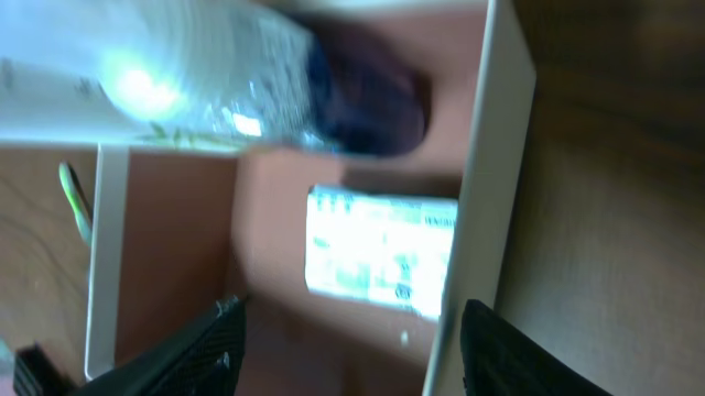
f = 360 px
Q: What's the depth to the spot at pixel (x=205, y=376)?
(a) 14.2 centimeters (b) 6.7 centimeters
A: b
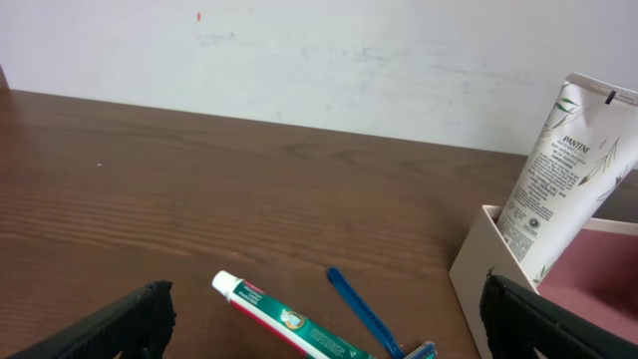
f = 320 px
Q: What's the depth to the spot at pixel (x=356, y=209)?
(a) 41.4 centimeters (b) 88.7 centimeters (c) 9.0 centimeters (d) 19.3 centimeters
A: a
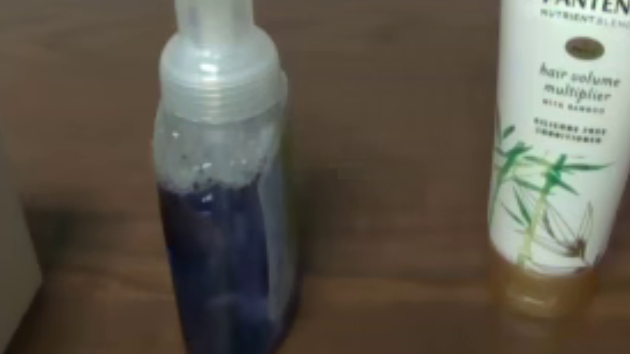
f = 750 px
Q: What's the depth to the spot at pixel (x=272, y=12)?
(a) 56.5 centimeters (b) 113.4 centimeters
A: a
